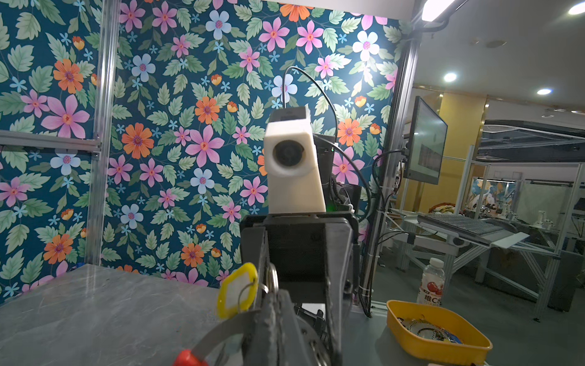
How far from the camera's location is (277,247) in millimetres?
178

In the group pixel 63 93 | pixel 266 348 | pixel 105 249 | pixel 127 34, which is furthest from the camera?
pixel 105 249

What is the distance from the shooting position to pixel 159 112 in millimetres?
715

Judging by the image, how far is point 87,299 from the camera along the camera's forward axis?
53.5 centimetres

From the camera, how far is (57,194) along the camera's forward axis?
0.596 meters

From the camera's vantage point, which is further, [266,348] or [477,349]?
[477,349]

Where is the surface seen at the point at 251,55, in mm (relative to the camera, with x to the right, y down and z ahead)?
(-143, -406, 702)

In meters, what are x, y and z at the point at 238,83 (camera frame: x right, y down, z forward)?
(-0.189, -0.321, 0.711)

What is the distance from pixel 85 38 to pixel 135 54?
0.427ft

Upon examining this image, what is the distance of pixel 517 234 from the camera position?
652 millimetres

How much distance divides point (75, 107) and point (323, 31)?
2.727 ft

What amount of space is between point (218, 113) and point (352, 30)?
52.0 cm

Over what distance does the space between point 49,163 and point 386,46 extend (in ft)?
3.605

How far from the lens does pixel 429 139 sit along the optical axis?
2.196ft

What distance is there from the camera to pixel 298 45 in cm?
70.3

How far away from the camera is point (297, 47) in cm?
70.4

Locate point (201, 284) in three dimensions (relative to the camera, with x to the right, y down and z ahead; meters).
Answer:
(-0.349, 0.363, 0.766)

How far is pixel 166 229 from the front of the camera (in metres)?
0.749

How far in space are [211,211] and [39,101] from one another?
1.787 ft

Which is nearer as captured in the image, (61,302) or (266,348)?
(266,348)

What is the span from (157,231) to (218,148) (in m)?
0.376

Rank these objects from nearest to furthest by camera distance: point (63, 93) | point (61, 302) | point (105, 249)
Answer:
1. point (61, 302)
2. point (63, 93)
3. point (105, 249)

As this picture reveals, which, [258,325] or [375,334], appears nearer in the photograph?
[258,325]
